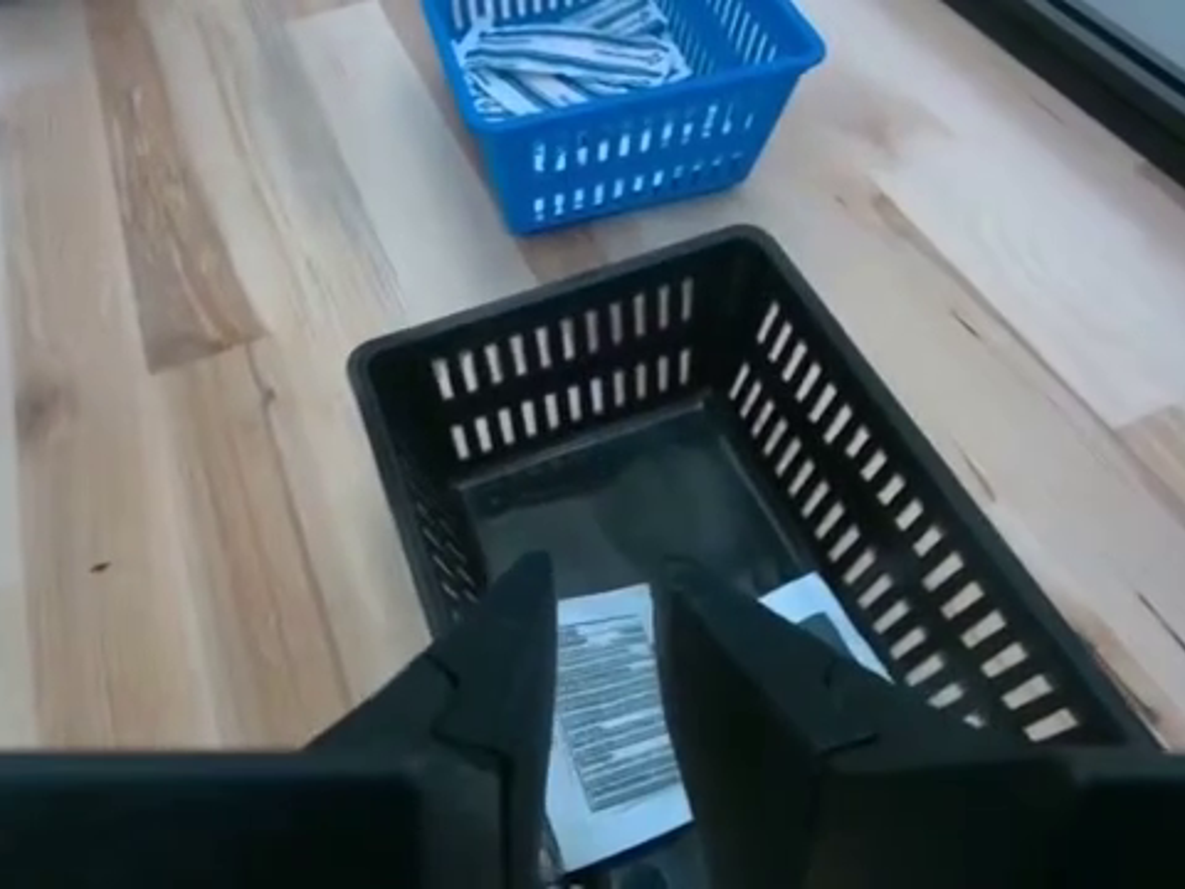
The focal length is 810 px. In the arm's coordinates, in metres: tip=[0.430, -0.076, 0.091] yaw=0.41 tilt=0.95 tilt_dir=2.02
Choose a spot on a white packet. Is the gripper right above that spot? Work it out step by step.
White packet: pixel (608, 705)
Going straight down, the gripper lands at: (599, 748)
Offset right in the picture ≈ 0.003 m
Offset up in the picture ≈ 0.010 m
Picture right, in the arm's axes = (cos(yaw), sin(yaw)) = (cos(0.41), sin(0.41)) = (0.917, 0.399)
Picture up, in the arm's axes = (-sin(yaw), cos(yaw)) = (-0.399, 0.917)
Move = offset right × picture right + offset up × picture up = 0.003 × (0.917, 0.399) + 0.010 × (-0.399, 0.917) = (-0.001, 0.010) m
New position = tip + move = (0.430, -0.076) + (-0.001, 0.010) = (0.429, -0.066) m
Distance to move = √((-0.001)² + 0.010²) = 0.010 m
Lined up (within 0.02 m)? 0.010 < 0.02, so yes
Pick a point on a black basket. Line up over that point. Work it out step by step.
Black basket: pixel (899, 556)
Going straight down, the gripper lands at: (599, 748)
Offset right in the picture ≈ 0.070 m
Offset up in the picture ≈ 0.035 m
Picture right, in the arm's axes = (cos(yaw), sin(yaw)) = (cos(0.41), sin(0.41)) = (0.917, 0.399)
Picture up, in the arm's axes = (-sin(yaw), cos(yaw)) = (-0.399, 0.917)
Move = offset right × picture right + offset up × picture up = 0.070 × (0.917, 0.399) + 0.035 × (-0.399, 0.917) = (0.050, 0.060) m
New position = tip + move = (0.430, -0.076) + (0.050, 0.060) = (0.480, -0.016) m
Distance to move = √(0.050² + 0.060²) = 0.078 m
Lined up before moving (within 0.02 m)? 0.078 ≥ 0.02, so no
